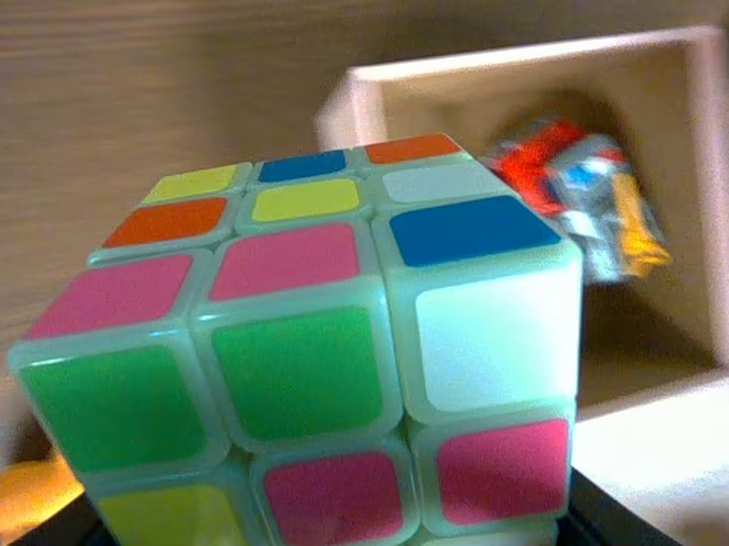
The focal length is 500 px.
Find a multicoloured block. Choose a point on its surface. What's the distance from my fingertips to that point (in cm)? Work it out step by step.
Where the fingertips would meet: pixel (341, 447), depth: about 9.5 cm
Multicoloured block: pixel (366, 304), depth: about 5.1 cm
Ahead = object depth - fingertip depth = 5.1 - 9.5 = -4.4 cm
Right of the fingertips: about 0.3 cm
Down from the fingertips: about -3.1 cm
Straight-line distance = sqrt(ahead^2 + right^2 + down^2) = sqrt((-4.4)^2 + 0.3^2 + (-3.1)^2) = 5.4 cm
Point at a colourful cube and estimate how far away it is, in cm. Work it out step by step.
Location: (333, 490)
Opposite edges: (263, 508), (412, 487)
Span in pixels = sqrt((412 - 263)^2 + (508 - 487)^2) = 150 px
Real span: about 1.9 cm
Depth = focal length * real span / span in pixels = 500 * 1.9 / 150 = 6.3 cm
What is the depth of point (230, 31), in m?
0.30
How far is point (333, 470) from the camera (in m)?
0.06
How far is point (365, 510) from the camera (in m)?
0.06
